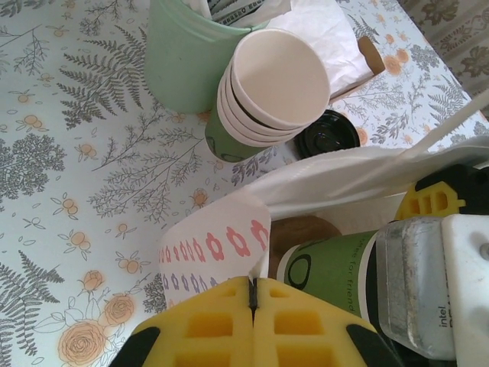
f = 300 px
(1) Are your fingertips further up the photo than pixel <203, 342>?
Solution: Yes.
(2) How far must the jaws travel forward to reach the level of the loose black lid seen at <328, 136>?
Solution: Roughly 34.1 cm.
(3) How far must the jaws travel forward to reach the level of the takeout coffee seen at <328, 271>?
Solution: Roughly 7.8 cm.
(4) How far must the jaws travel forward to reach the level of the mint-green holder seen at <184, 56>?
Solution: Roughly 22.5 cm.
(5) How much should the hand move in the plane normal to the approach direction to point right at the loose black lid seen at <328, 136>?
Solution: Right 11.3 cm, then down 5.2 cm.
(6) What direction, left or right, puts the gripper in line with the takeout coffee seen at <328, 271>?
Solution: Right.
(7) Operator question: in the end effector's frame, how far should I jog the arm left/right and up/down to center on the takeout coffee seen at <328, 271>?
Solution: Right 5.0 cm, then down 6.2 cm.
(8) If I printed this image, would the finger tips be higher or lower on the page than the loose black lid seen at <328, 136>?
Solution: Lower.
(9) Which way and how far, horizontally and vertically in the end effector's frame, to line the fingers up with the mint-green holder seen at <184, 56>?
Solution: Left 6.0 cm, then up 5.8 cm.
